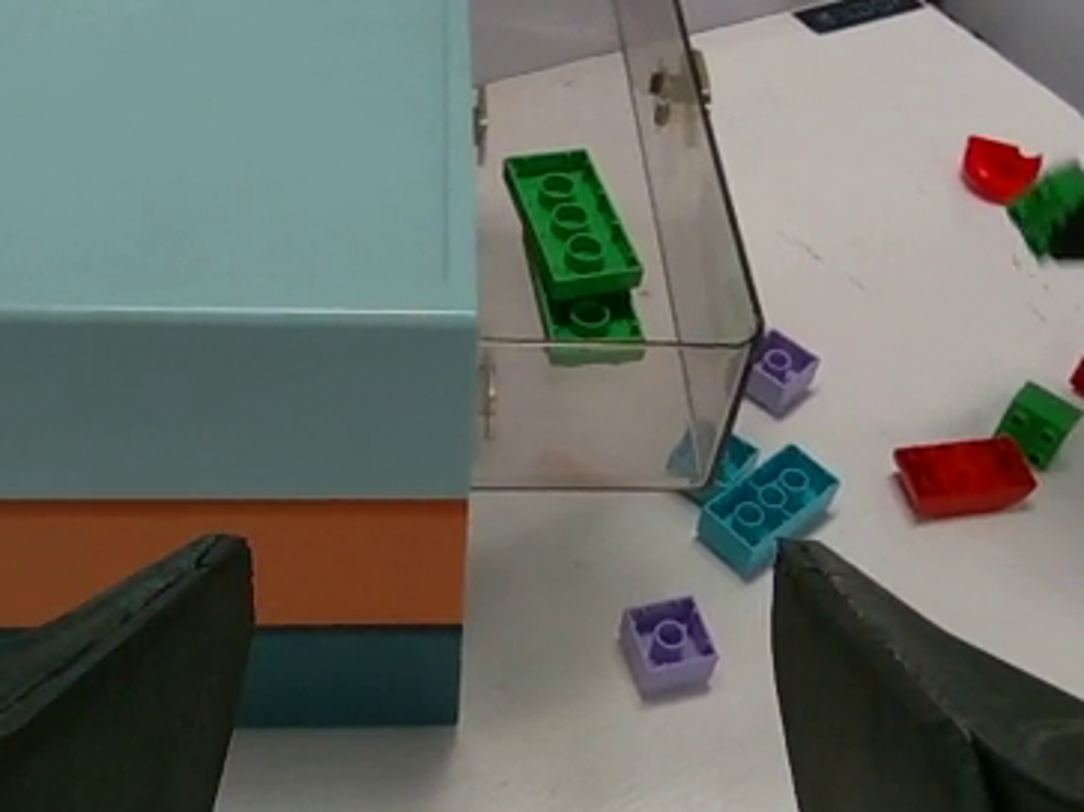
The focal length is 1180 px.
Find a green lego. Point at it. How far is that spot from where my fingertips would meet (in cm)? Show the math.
Where the fingertips would meet: pixel (505, 564), depth ≈ 14.9 cm
Green lego: pixel (574, 228), depth ≈ 40.3 cm
Forward = object depth - fingertip depth = 40.3 - 14.9 = 25.4 cm
Right of the fingertips ≈ 1.5 cm
Down from the fingertips ≈ -8.7 cm
Straight-line distance = sqrt(forward^2 + right^2 + down^2) = sqrt(25.4^2 + 1.5^2 + (-8.7)^2) = 26.9 cm
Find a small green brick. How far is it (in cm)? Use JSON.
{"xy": [1037, 419], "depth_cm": 57.9}
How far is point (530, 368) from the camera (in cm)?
32.7
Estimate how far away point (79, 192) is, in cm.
32.3
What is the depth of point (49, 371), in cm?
30.5
